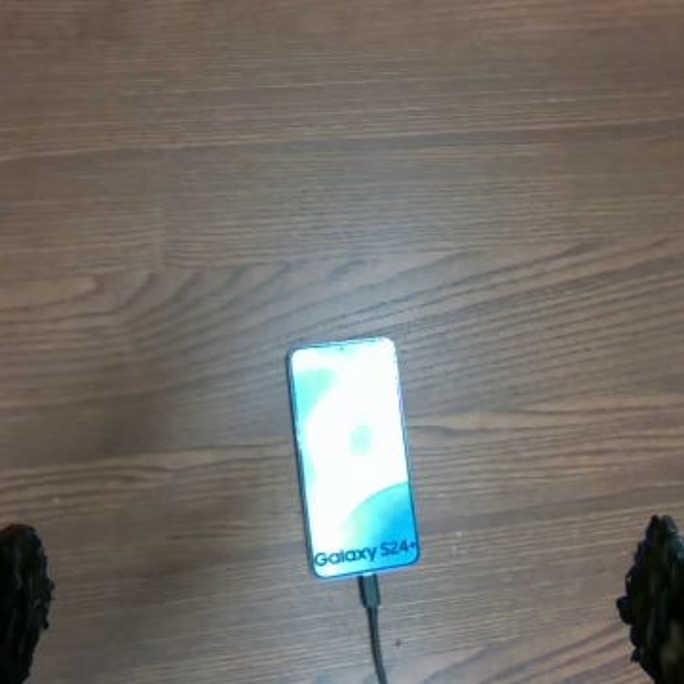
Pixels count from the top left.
Input: I'm about to grab the glowing phone. How wide is it? Don't guess: give "N/A" if it isn't shown.
Output: 7.4 centimeters
